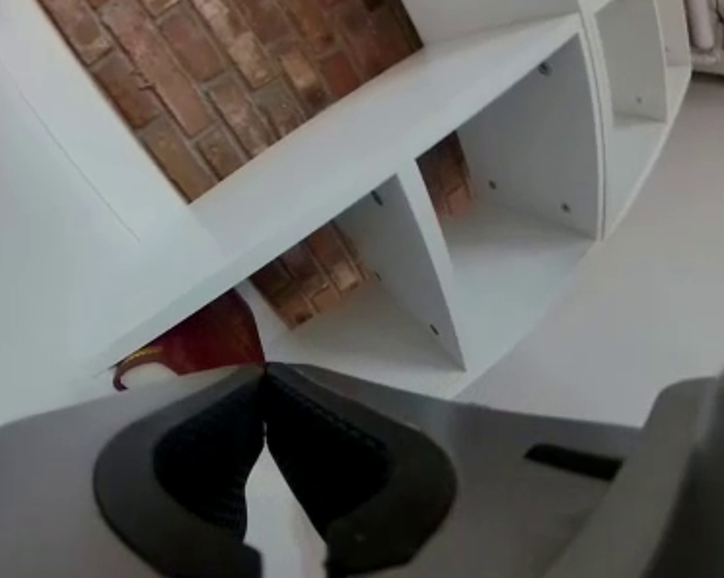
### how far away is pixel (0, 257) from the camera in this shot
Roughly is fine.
10 cm

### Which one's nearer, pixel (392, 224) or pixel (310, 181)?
Pixel (310, 181)

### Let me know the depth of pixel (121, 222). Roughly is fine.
28 cm

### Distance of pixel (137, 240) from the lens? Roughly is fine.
30 cm

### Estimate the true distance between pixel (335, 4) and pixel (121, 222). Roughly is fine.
46 cm

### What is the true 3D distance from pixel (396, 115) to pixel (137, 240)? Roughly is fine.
34 cm

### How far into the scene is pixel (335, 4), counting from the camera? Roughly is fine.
33 cm

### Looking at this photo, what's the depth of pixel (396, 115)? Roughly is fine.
20 cm

